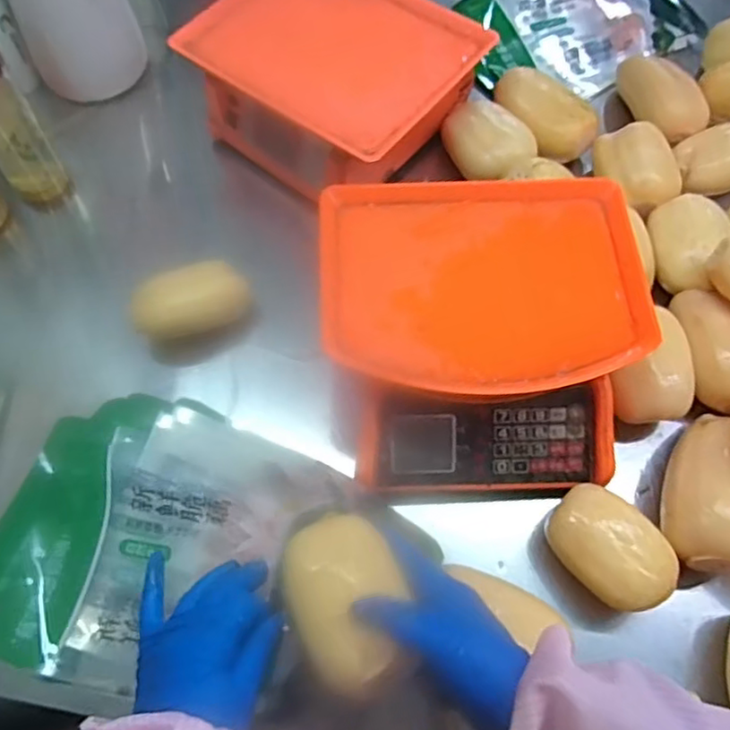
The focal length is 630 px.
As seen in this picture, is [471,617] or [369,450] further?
[369,450]

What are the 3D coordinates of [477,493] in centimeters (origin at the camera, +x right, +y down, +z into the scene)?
(10.1, 11.5, 57.0)

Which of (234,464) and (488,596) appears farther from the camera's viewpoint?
(234,464)

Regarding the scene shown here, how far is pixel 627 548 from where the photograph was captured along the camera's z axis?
52.6cm

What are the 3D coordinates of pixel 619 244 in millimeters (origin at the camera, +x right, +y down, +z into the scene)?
(232, -110, 592)

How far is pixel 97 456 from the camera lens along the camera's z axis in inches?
22.73

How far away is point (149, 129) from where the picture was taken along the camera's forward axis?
912 millimetres

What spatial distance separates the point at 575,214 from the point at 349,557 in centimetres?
38.6

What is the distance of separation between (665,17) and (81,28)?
735 mm

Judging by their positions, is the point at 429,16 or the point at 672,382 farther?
the point at 429,16

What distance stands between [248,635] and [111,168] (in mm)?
732

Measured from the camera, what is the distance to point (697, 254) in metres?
0.655

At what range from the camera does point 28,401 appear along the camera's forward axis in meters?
1.128

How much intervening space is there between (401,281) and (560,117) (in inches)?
12.53

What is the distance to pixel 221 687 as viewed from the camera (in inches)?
15.44

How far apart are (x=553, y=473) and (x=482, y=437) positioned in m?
0.072

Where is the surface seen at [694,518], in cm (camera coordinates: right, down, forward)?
(27.7, 13.0, 54.7)

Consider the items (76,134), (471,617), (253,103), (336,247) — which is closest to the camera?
(471,617)

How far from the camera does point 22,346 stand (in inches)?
43.67

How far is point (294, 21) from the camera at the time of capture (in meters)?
0.733

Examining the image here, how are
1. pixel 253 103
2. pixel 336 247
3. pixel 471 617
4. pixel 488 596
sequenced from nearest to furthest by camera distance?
pixel 471 617
pixel 488 596
pixel 336 247
pixel 253 103

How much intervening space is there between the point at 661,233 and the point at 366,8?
0.420 metres

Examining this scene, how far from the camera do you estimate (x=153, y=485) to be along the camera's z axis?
0.579m
